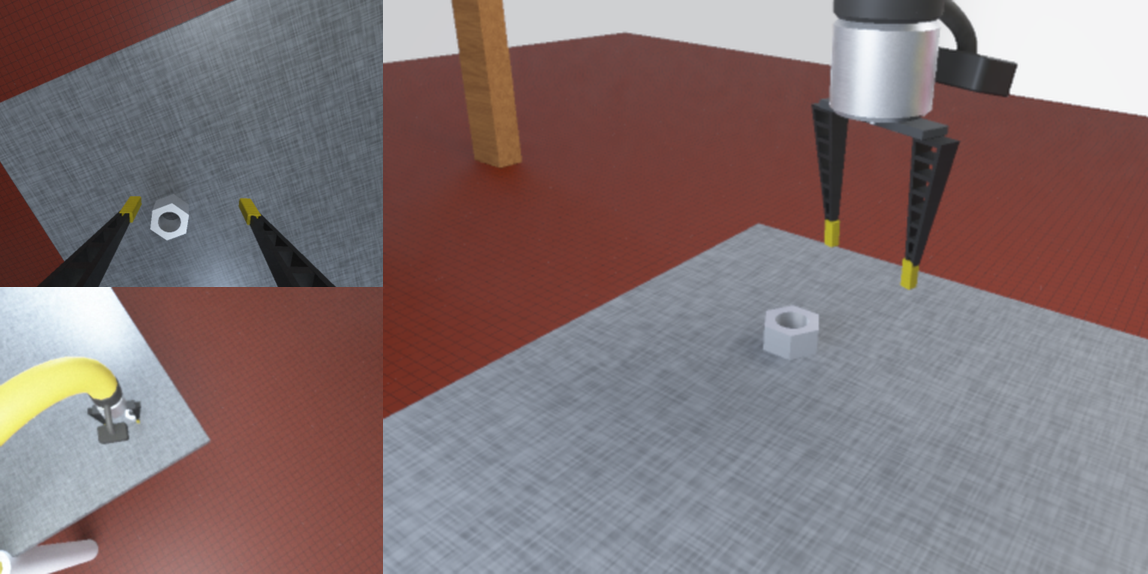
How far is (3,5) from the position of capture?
720mm

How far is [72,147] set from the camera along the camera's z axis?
7.03 inches

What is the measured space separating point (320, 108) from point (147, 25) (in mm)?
834

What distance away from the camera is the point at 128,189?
0.190 metres

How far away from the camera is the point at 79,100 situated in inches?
6.68

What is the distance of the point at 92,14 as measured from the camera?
2.420 feet

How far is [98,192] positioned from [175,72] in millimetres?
157

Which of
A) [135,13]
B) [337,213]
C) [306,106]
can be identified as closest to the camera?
[306,106]

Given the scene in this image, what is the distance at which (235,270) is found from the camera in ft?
0.704

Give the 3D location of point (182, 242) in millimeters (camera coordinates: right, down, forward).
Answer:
(-11, 121, 205)

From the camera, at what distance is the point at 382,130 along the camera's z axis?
185 millimetres

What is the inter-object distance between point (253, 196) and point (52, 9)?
109.1 cm

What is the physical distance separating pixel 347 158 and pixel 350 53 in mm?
111

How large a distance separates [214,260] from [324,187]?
0.159 meters

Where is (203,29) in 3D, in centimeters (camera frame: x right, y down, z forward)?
(1.1, -11.0, 16.1)

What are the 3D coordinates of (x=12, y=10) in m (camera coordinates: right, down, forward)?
(-0.797, -0.587, 0.725)

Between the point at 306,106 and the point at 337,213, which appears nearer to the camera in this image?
the point at 306,106

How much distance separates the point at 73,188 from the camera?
0.615 feet

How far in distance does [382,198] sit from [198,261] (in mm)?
233

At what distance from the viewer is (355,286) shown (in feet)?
0.737

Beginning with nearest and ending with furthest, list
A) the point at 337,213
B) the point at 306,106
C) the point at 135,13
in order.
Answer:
the point at 306,106 → the point at 337,213 → the point at 135,13

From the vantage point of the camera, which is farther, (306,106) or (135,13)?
(135,13)
